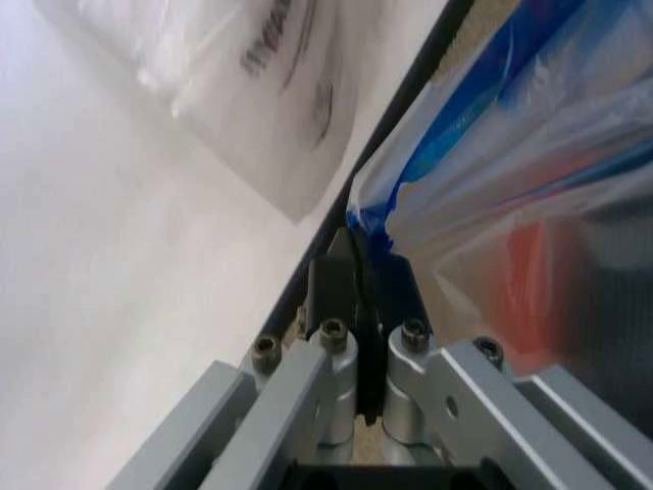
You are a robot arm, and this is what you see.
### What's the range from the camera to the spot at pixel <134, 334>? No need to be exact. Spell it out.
Thirty-two centimetres

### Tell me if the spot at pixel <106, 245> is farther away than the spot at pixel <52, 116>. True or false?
True

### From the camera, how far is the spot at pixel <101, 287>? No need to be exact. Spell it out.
Twenty-eight centimetres

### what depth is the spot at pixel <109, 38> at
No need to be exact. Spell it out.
Nineteen centimetres

